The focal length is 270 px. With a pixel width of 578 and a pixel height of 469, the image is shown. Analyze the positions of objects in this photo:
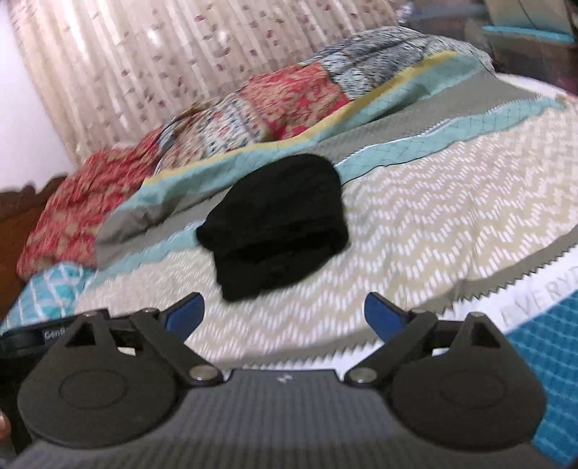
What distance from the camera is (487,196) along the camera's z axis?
258 mm

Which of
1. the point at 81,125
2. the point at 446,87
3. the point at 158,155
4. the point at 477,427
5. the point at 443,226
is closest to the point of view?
the point at 477,427

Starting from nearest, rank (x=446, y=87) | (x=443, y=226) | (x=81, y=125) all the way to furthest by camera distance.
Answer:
(x=443, y=226), (x=446, y=87), (x=81, y=125)

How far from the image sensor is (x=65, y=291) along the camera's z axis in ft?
2.054

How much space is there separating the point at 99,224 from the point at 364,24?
1.480 m

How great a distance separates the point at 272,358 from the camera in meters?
0.239

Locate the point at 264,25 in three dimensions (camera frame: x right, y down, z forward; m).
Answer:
(-0.091, -0.983, 0.984)

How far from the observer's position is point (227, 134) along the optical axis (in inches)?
26.49

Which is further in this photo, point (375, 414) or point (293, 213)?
point (293, 213)

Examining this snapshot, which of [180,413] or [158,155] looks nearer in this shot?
[180,413]

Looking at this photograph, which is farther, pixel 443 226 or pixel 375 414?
pixel 443 226

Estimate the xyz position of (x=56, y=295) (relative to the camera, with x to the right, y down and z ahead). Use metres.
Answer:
(-0.701, 0.189, 0.594)

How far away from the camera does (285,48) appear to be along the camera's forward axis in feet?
3.504

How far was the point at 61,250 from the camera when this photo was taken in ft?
2.390

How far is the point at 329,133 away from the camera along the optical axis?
1.942 feet

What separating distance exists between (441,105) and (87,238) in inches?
44.55

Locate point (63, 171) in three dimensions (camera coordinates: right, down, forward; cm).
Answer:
(-122.8, -35.2, 109.4)

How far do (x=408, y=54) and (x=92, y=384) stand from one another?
86.2cm

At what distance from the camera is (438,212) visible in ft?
0.923

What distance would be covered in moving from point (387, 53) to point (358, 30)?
2.112ft

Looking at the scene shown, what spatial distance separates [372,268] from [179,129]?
88.8cm

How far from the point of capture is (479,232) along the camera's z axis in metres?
0.232

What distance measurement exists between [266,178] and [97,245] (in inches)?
27.95
